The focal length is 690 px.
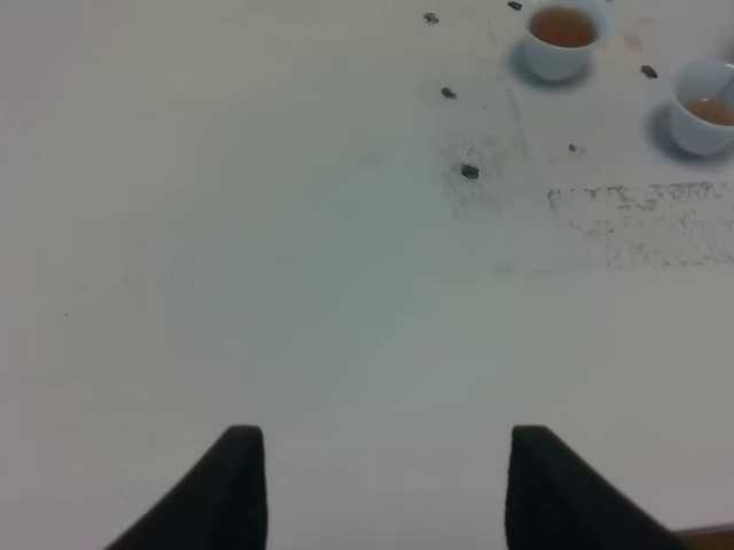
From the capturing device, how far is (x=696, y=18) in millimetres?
525

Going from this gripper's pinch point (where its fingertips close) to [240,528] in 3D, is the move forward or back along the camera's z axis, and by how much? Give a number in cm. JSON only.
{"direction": "back", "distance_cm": 2.2}

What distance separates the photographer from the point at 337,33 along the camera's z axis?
19.54 inches

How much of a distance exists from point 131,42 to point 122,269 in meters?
0.187

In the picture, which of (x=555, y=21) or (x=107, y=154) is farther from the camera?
(x=555, y=21)

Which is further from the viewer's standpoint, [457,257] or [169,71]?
[169,71]

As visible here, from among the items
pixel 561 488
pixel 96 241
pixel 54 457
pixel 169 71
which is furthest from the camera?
pixel 169 71

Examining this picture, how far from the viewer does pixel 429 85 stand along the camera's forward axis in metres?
0.472

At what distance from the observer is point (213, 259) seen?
0.389 meters

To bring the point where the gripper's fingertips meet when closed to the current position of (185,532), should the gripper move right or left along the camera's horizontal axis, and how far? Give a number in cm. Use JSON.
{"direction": "left", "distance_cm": 2.6}

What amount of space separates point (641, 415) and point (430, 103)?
237 mm

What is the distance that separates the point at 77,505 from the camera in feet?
1.033

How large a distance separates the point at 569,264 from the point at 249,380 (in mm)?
190

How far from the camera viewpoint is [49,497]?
316 millimetres

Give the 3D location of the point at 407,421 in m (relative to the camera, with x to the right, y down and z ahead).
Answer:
(0.017, 0.070, 0.343)

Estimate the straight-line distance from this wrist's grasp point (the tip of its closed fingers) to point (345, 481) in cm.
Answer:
21.2

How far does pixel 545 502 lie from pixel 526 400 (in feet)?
0.846

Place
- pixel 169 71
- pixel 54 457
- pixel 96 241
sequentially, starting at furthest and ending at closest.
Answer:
1. pixel 169 71
2. pixel 96 241
3. pixel 54 457

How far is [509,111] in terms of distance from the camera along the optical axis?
461 millimetres

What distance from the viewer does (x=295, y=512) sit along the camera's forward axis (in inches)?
12.48

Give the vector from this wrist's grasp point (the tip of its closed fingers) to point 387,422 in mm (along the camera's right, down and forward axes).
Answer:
(3, 40, 218)

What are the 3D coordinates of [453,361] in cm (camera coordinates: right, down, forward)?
(4.2, 4.3, 36.1)

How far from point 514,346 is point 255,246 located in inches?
6.06

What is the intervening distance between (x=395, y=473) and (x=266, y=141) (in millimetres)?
223

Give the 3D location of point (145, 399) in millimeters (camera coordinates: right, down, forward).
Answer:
(-112, 59, 343)

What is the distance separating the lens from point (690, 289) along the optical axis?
1.289 ft

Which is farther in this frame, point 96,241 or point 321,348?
point 96,241
